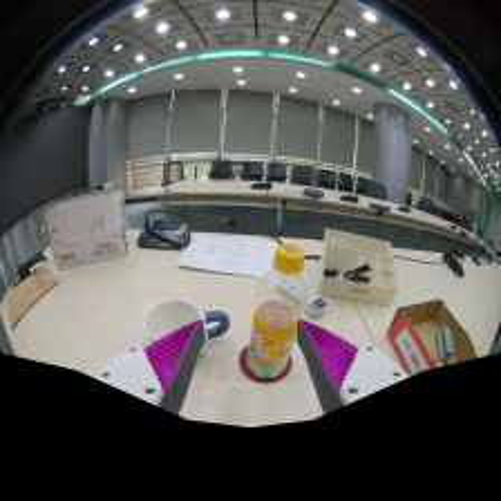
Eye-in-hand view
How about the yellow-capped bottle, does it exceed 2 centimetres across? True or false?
true
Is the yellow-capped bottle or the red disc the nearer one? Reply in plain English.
Weighing the yellow-capped bottle against the red disc for camera distance, the nearer is the yellow-capped bottle.
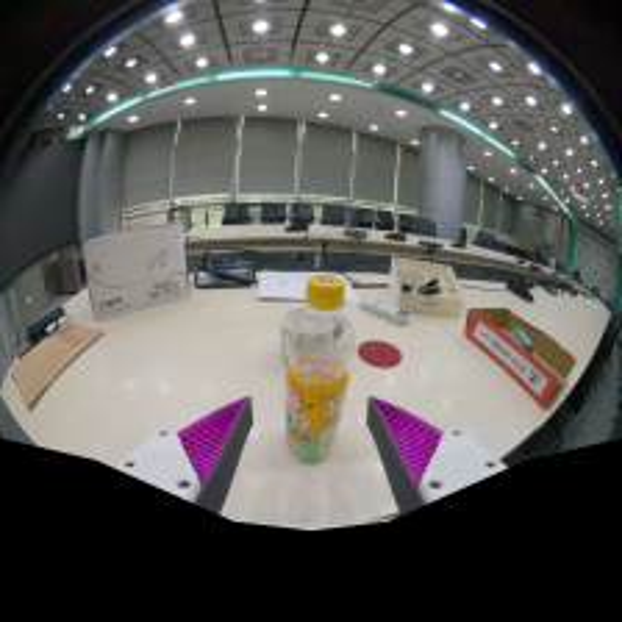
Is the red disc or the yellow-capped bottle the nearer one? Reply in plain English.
Weighing the red disc against the yellow-capped bottle for camera distance, the nearer is the yellow-capped bottle.
